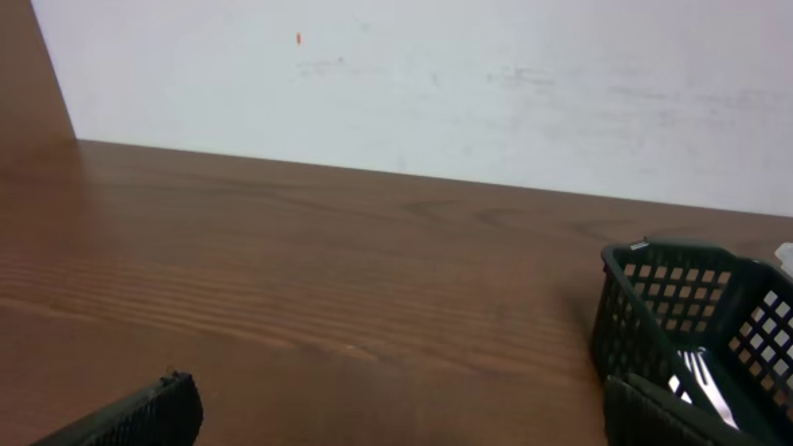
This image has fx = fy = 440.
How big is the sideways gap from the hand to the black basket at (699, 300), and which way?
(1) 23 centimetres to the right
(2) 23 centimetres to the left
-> (1)
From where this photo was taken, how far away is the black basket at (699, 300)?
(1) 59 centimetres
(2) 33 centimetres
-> (2)
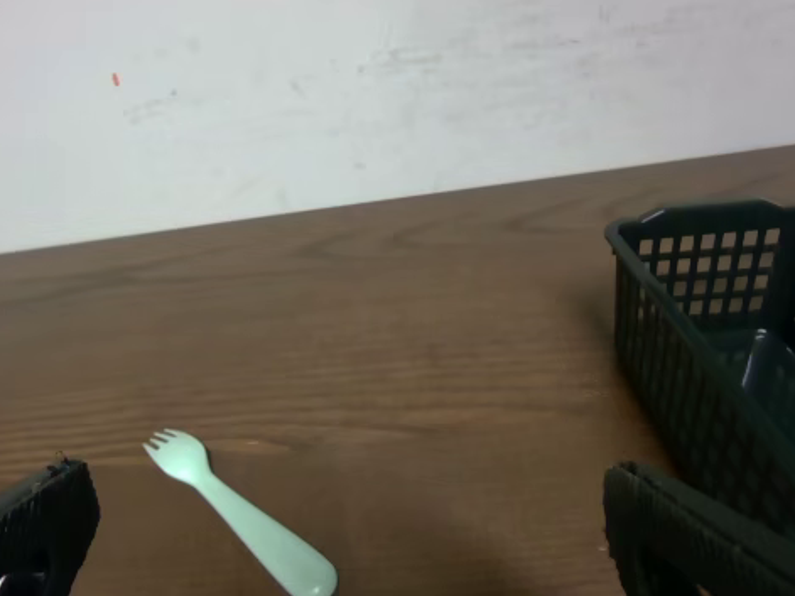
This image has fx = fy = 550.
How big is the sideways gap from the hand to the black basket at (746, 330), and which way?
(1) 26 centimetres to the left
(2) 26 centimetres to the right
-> (2)
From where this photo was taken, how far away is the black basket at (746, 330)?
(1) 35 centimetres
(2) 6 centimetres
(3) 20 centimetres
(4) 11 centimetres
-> (1)
